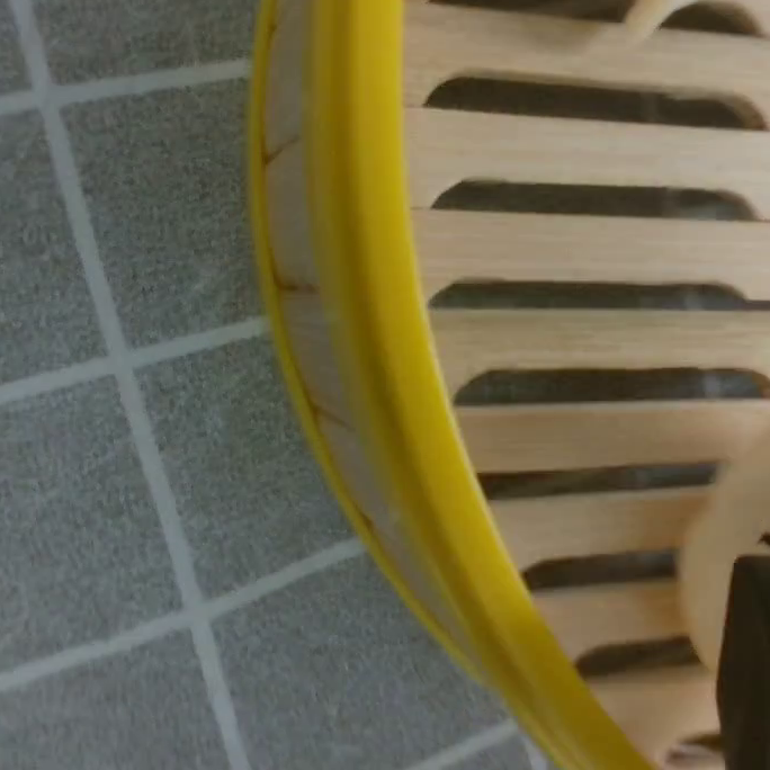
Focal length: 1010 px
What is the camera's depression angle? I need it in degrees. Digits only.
74

